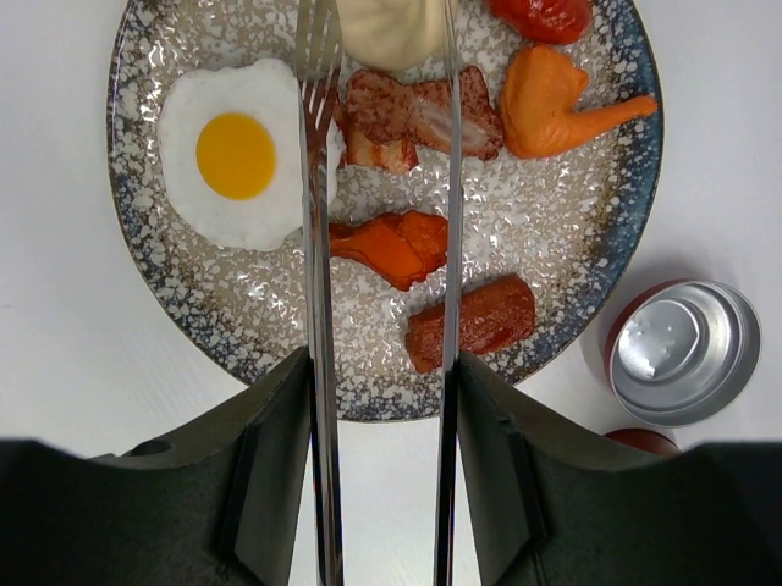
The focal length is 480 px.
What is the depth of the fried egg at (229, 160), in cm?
22.1
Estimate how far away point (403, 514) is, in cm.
31.1
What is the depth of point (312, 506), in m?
0.306
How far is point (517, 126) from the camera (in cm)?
22.7
